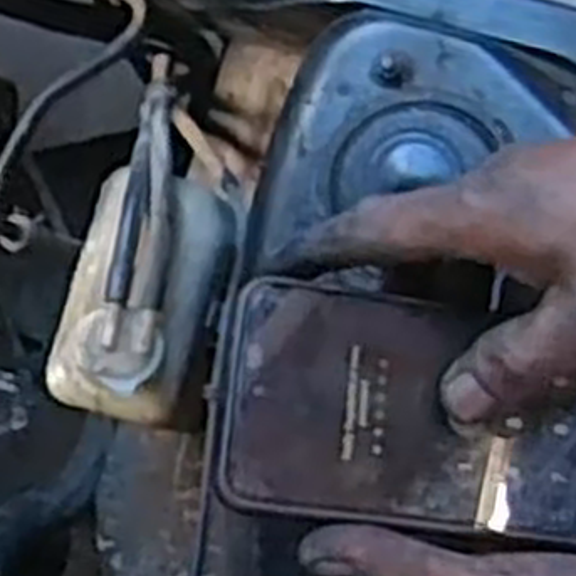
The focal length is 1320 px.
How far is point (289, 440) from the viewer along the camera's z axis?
16.78 inches

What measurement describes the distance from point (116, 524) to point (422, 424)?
432 millimetres

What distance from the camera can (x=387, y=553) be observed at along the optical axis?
0.418 meters

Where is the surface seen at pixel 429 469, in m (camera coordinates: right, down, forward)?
(0.046, 0.060, 0.432)

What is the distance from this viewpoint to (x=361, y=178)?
0.600 m

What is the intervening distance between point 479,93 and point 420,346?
0.201 m

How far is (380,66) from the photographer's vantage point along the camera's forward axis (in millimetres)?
610

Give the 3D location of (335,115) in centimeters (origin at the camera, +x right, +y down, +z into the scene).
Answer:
(2.2, -8.1, 62.0)

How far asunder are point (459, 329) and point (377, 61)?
0.202 meters

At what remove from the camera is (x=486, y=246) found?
0.416 m

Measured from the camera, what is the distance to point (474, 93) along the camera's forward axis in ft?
1.996

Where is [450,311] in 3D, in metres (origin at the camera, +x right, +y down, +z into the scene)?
(0.056, 0.008, 0.452)

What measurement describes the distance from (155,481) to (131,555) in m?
0.048

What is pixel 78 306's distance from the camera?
701mm

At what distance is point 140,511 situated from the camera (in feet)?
2.705

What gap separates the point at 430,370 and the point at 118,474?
1.401 ft

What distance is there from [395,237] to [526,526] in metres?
0.105

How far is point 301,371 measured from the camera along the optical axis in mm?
435
